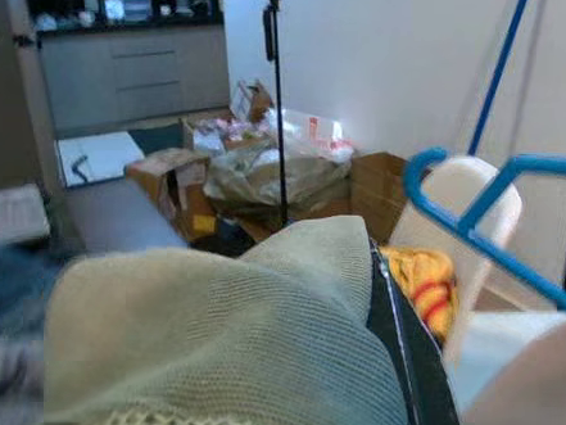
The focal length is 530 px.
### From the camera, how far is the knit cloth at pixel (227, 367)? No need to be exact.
7 cm.

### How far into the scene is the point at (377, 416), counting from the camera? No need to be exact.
6 cm.

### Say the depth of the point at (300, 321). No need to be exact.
7 cm.

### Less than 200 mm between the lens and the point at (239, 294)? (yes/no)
Yes.

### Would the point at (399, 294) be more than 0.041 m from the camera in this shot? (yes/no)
Yes.

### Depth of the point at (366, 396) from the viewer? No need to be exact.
6 cm.

